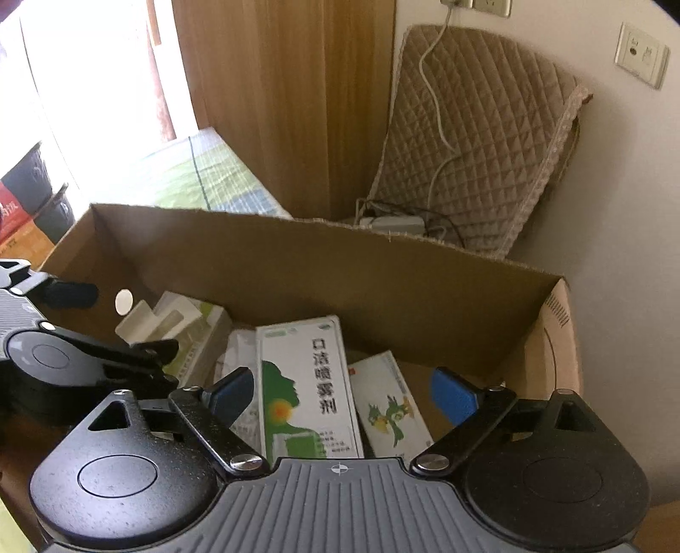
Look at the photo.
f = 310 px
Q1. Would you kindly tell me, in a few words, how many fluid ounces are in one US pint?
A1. 16 US fluid ounces

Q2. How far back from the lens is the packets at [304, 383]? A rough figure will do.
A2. approx. 18 centimeters

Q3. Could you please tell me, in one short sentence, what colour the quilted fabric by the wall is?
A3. The quilted fabric is a brownish beige.

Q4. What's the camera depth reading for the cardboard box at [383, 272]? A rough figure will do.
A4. approx. 17 centimeters

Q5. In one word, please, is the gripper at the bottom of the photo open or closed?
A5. Open

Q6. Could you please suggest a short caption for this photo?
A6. Gripper above small packages in a carton

